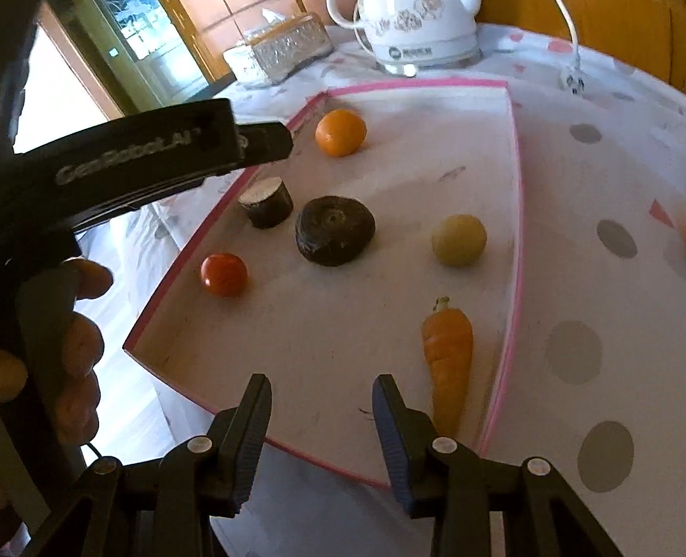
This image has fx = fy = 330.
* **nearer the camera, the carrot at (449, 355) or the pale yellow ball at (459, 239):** the carrot
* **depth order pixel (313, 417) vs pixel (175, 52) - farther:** pixel (175, 52)
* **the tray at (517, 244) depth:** 6 inches
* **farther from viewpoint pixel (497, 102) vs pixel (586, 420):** pixel (497, 102)
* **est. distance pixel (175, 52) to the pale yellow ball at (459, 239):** 170 inches
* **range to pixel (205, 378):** 6 inches
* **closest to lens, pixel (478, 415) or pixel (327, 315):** pixel (478, 415)
